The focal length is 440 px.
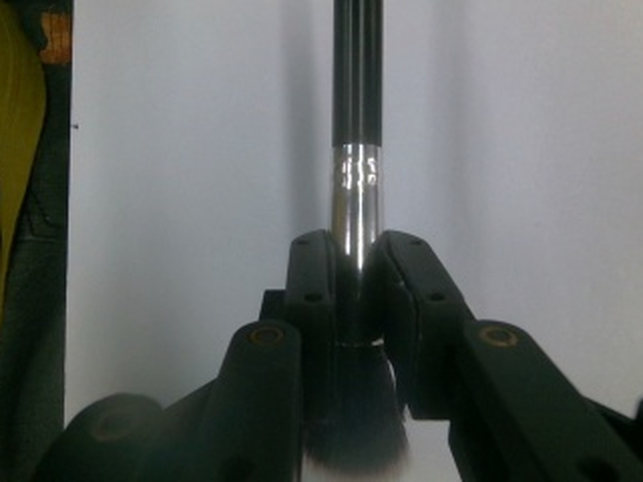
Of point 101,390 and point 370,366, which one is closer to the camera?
point 370,366

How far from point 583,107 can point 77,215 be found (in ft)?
0.66

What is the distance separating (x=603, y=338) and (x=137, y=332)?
0.567 ft

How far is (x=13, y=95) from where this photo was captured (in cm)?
24.9

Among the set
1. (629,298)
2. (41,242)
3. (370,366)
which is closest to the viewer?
(370,366)

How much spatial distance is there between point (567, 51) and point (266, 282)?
0.15m

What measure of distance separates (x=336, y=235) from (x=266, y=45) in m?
0.12

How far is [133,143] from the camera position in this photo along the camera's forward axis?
0.17 metres

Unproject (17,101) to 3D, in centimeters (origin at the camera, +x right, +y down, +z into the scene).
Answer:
(-17.6, -8.1, 24.9)

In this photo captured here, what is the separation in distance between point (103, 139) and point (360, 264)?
13.5 centimetres

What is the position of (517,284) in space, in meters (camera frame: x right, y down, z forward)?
(0.073, 0.016, 0.162)

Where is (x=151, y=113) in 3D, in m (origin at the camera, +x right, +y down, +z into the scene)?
(-0.068, -0.051, 0.173)

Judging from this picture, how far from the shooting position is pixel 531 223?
0.16 meters

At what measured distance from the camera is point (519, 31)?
0.562ft

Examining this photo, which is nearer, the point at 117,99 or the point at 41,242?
the point at 117,99

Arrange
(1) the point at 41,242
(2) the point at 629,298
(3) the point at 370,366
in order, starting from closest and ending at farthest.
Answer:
(3) the point at 370,366 → (2) the point at 629,298 → (1) the point at 41,242

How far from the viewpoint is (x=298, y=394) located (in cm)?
5.7

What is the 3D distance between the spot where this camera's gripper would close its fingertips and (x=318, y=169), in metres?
0.07

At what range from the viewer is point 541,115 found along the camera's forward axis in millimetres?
168

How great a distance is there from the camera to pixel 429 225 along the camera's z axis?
0.17 m

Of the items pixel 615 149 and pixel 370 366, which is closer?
pixel 370 366

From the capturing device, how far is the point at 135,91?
0.17m

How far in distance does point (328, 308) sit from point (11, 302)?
24.0 centimetres

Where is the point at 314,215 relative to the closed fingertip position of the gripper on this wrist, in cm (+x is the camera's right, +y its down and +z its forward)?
(-1.0, -1.6, 5.5)

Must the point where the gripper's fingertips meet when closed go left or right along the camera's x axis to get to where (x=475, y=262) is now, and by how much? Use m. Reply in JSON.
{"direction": "right", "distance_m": 0.050}

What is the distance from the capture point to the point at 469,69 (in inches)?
6.72

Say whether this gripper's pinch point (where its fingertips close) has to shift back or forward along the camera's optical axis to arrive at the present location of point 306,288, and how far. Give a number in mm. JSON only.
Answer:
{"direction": "back", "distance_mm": 36}
